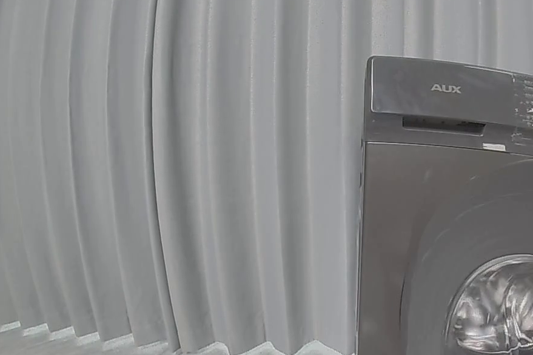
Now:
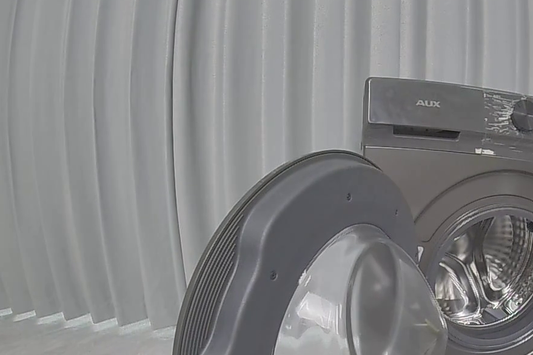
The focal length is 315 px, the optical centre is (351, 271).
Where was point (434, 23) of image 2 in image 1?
[442, 8]
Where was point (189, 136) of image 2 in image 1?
[171, 134]
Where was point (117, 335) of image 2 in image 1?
[100, 351]
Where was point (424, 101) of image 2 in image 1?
[441, 86]
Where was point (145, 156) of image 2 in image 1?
[125, 157]
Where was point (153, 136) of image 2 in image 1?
[132, 135]
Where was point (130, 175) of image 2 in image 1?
[109, 179]
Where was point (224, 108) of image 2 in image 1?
[208, 102]
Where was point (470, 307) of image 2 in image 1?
[485, 326]
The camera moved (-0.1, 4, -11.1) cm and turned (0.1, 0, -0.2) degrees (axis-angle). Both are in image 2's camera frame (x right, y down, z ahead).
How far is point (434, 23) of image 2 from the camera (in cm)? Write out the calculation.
In image 1: (442, 8)
Lens distortion: too large to triangulate
Depth ≈ 90.4 cm
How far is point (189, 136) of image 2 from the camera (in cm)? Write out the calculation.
In image 1: (171, 134)
Lens distortion: too large to triangulate
Depth ≈ 96.7 cm
